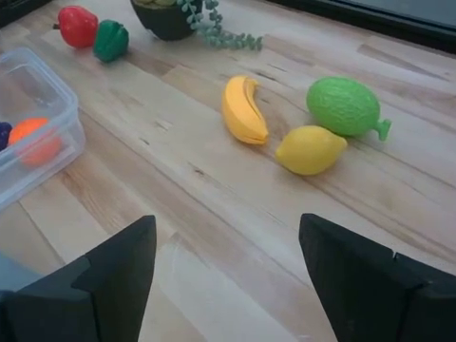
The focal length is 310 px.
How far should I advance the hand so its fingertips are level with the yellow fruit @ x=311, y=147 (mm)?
156
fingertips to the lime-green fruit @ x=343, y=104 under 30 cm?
Yes.
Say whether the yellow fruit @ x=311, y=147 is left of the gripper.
No.
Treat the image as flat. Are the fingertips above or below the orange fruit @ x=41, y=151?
Below.
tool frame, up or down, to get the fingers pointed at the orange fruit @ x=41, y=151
down
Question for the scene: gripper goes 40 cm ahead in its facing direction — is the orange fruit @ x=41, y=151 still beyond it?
No.
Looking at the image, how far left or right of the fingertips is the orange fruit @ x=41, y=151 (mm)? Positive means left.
164
